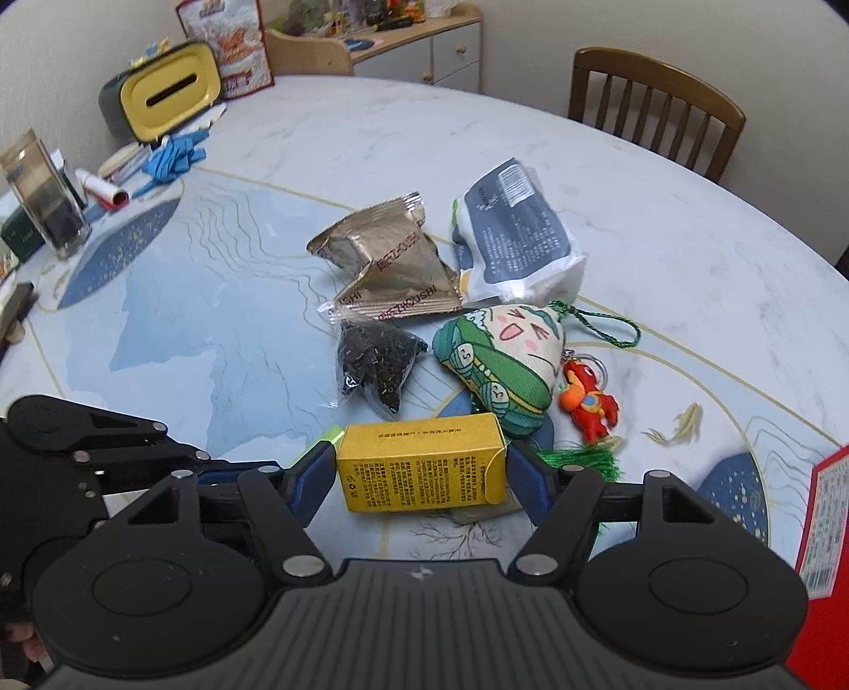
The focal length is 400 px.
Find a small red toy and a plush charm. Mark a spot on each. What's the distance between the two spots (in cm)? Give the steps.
Small red toy: at (590, 408), depth: about 20.5 cm
Plush charm: at (505, 351), depth: about 19.8 cm
Offset across the image: about 6.0 cm
Depth offset = 20.5 - 19.8 = 0.7 cm
Straight-line distance = sqrt(offset across the image^2 + depth offset^2) = sqrt(6.0^2 + 0.7^2) = 6.0 cm
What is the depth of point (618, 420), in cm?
21.1
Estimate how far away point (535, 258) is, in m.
0.23
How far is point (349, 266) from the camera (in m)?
0.24
